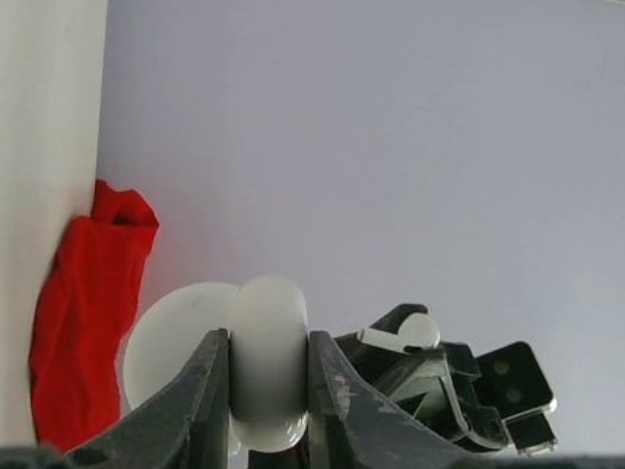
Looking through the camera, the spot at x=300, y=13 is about 0.795 meters away.
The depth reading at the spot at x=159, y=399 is 0.095 meters.
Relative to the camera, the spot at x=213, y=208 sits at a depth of 0.791 meters.
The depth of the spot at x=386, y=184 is 0.836 meters.
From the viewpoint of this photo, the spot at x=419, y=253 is 0.853 meters away.
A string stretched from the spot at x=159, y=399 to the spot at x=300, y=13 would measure 0.774 meters.
